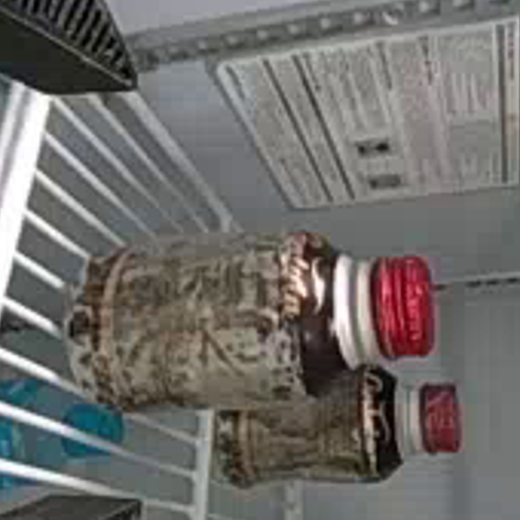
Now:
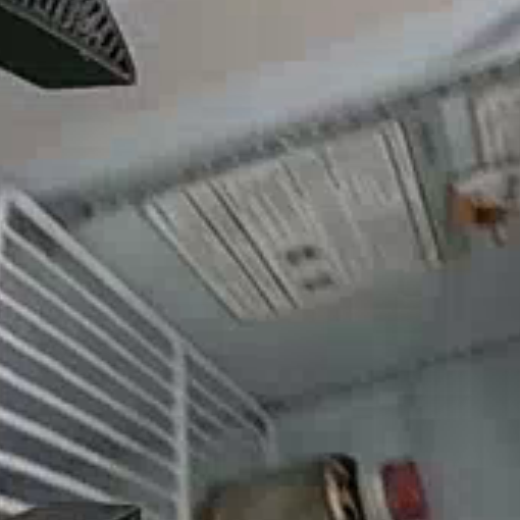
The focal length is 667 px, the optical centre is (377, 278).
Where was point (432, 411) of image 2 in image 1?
[472, 334]
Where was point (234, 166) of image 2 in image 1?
[321, 34]
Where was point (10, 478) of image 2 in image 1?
[39, 338]
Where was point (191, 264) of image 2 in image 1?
[254, 137]
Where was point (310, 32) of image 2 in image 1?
out of view
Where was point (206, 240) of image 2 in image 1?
[275, 113]
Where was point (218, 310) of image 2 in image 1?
[273, 192]
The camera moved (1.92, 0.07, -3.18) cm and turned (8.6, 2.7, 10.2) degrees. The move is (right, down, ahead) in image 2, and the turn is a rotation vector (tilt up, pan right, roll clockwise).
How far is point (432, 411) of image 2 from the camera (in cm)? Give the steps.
In image 1: (472, 334)
Lens distortion: small
Without the rotation = (472, 334) rotated by (-8.6, -2.7, -10.2) degrees = (460, 420)
Shift in x = 460 − 432 = 28 px
Pixels from centre = 460 − 377 = 83 px
Depth = (focal length × move right − pixels from centre × move ahead) / shift = (667 × 1.92 − 83 × (-3.18)) / 28 = (1280.64 − (-263.94)) / 28 = 1544.58 / 28 = 55.2 cm
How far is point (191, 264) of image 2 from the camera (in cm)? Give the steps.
In image 1: (254, 137)
Lens distortion: small
Without the rotation = (254, 137) rotated by (-8.6, -2.7, -10.2) degrees = (210, 264)
Shift in x = 210 − 191 = 19 px
Pixels from centre = 210 − 377 = -167 px
Depth = (focal length × move right − pixels from centre × move ahead) / shift = (667 × 1.92 − (-167) × (-3.18)) / 19 = (1280.64 − 531.06) / 19 = 749.58 / 19 = 39.5 cm
